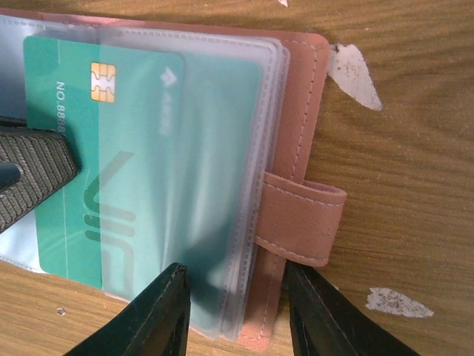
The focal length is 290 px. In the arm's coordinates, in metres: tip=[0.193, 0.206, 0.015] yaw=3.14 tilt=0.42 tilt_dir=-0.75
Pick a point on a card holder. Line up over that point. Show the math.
Card holder: at (300, 236)
Going straight down, the gripper lands at: (239, 278)
Error right in the picture ~ 0.020 m
Error up in the picture ~ 0.019 m
Picture right, in the arm's axes = (cos(yaw), sin(yaw)) = (cos(3.14), sin(3.14)) = (-1.000, 0.002)
Picture up, in the arm's axes = (-sin(yaw), cos(yaw)) = (-0.002, -1.000)
Move = error right * picture right + error up * picture up = 0.020 * (-1.000, 0.002) + 0.019 * (-0.002, -1.000) = (-0.020, -0.019) m
Goal = tip + move = (0.193, 0.206) + (-0.020, -0.019) = (0.173, 0.187) m
Distance to move = sqrt((-0.020)**2 + (-0.019)**2) = 0.028 m
Lined up already (within 0.02 m)? 0.028 >= 0.02, so no
